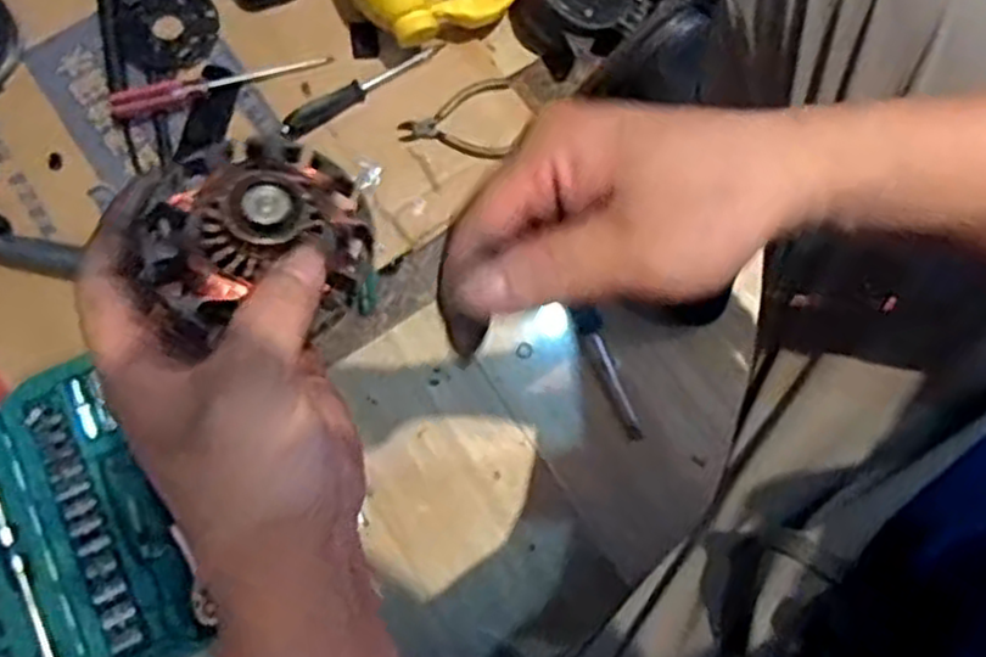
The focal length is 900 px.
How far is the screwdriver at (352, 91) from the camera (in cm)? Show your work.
Edge pixels: (281, 136), (436, 44)
Actual size parallel to the image plane ≈ 17.0 cm
Size in the image = √((436 − 281)² + (136 − 44)²) = 180 px
Depth = focal length × actual size / size in the image = 900 × 17.0 / 180 = 85.0 cm
